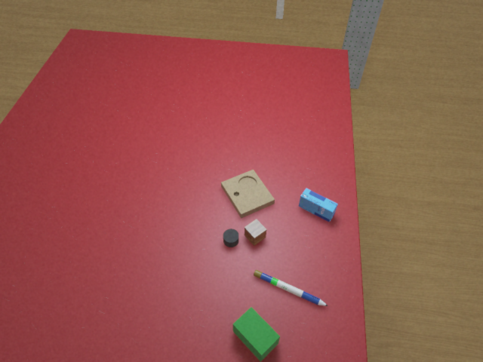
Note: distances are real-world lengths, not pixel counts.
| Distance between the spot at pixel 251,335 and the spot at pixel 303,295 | 0.111 m |
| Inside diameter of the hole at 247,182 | 0.035 m |
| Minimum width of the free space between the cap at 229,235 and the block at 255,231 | 0.012 m |
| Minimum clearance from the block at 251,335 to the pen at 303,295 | 0.059 m |
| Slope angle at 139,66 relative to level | 0 deg |
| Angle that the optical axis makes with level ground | 51 deg |
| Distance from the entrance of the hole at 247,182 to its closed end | 0.006 m |
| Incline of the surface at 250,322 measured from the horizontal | 0 deg |
